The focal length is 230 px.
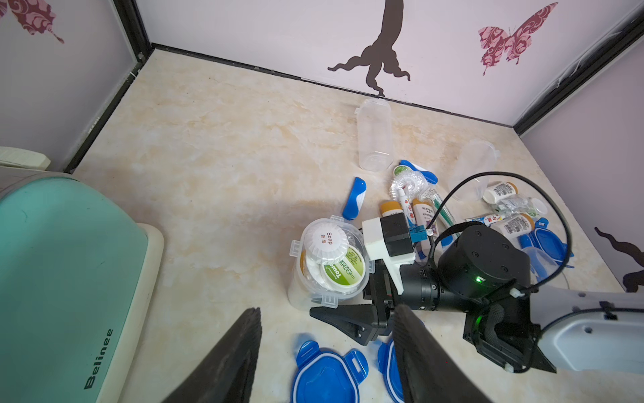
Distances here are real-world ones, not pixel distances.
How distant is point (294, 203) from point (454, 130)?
560 millimetres

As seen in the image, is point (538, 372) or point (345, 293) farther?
point (538, 372)

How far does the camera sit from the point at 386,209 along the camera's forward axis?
43.4 centimetres

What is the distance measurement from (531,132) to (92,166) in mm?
1209

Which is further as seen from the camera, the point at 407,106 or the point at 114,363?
the point at 407,106

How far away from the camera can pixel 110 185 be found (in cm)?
34.4

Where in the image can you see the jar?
[300, 290]

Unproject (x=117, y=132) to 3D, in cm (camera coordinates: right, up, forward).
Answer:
(-36.1, 9.9, 39.2)

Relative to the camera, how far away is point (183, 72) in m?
0.508

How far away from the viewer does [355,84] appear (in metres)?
0.674

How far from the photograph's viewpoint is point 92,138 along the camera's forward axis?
389mm

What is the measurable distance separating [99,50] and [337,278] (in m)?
0.602

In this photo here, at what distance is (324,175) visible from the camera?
461mm

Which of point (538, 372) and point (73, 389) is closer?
point (73, 389)

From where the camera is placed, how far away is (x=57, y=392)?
0.565ft

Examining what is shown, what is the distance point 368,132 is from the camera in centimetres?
50.6

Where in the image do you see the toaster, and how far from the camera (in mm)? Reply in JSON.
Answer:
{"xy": [69, 279], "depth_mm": 174}

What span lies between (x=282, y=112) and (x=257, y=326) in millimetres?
493

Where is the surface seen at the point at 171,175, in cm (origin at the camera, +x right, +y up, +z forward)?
(-25.7, 2.8, 37.7)
